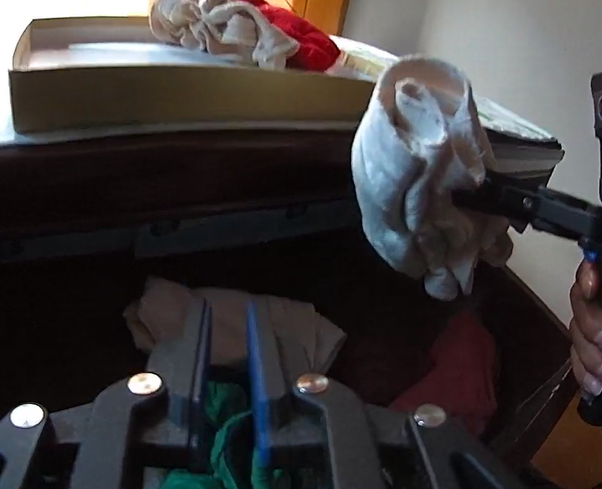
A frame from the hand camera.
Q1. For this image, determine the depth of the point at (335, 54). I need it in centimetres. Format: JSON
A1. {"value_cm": 35.4}

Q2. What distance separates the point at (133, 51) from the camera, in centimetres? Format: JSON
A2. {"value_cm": 31.3}

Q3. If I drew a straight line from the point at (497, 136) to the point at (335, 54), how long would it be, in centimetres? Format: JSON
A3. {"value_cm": 18.5}

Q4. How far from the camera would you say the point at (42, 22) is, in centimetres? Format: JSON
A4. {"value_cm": 26.7}

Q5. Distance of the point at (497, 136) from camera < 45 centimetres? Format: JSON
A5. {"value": true}

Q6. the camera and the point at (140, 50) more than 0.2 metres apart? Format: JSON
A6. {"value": true}

